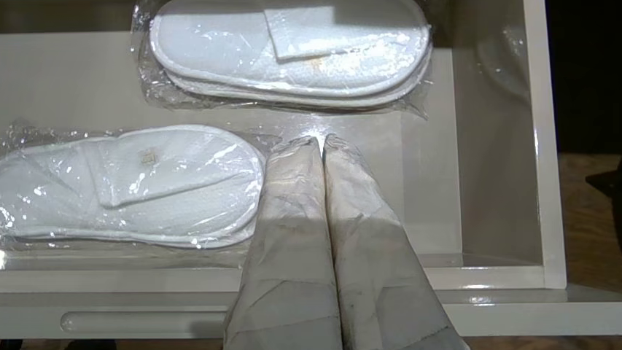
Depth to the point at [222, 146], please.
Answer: The depth is 42.3 centimetres.
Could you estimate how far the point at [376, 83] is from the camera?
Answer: About 42.7 centimetres.
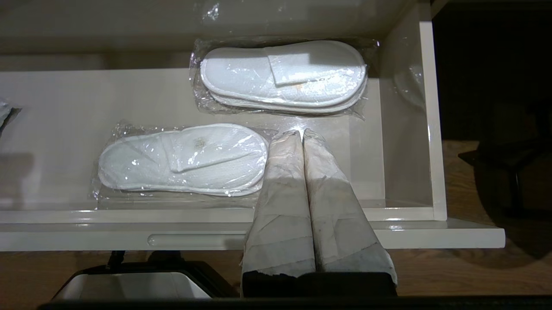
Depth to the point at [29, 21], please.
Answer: The depth is 38.3 centimetres.
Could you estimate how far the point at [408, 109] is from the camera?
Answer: About 35.1 centimetres.
